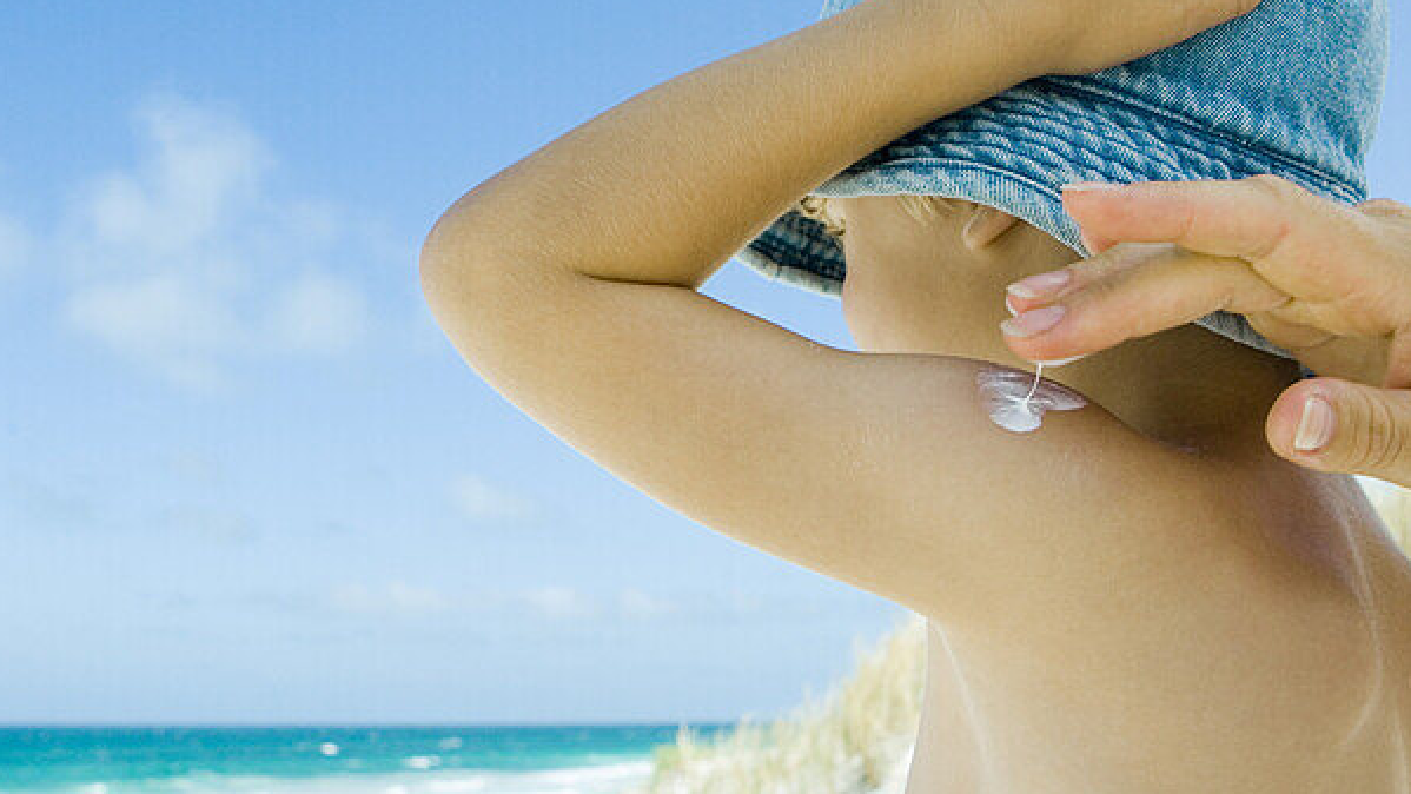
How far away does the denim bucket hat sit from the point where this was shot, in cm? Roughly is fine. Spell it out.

fifty-eight centimetres

